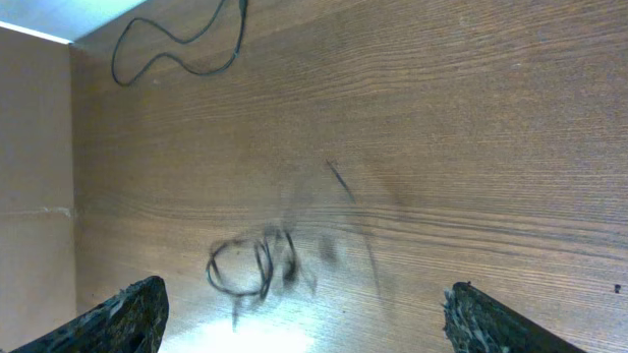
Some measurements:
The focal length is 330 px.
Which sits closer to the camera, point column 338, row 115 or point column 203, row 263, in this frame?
point column 338, row 115
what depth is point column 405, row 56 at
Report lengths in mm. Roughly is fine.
353 millimeters
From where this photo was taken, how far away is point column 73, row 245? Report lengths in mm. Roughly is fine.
817 millimeters
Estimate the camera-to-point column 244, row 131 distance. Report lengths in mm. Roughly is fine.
486 millimeters
